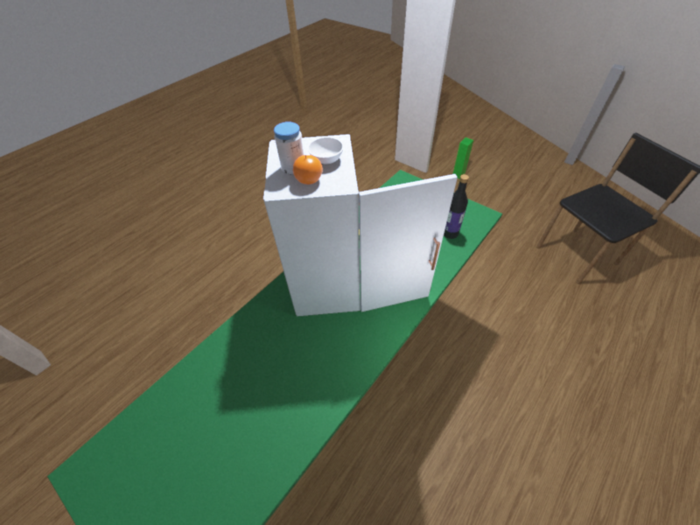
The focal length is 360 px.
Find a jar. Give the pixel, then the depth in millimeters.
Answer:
(288,145), 901 millimeters

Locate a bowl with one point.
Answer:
(325, 149)

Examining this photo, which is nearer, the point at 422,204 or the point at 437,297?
the point at 422,204

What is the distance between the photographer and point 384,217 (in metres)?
0.992

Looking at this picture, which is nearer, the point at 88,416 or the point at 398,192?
the point at 398,192

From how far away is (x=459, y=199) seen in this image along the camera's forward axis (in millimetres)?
1410

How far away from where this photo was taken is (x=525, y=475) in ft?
5.921

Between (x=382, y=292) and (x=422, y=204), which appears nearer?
(x=422, y=204)

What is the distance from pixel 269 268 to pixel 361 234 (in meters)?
1.825

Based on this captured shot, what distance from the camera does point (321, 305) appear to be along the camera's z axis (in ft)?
4.266

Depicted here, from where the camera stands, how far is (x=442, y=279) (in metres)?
1.427

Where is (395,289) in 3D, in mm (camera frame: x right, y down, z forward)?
(165, 96, 1281)

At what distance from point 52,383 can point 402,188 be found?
251.4 cm

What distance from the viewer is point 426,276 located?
1.270 m

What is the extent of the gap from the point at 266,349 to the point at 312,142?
0.717 meters

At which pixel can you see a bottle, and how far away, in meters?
(457,210), 1.440 meters

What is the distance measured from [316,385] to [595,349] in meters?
1.948

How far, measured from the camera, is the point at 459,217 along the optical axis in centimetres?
146.9

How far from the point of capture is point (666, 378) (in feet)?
6.868

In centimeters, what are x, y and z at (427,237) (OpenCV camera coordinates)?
(23.9, -7.7, 110.5)
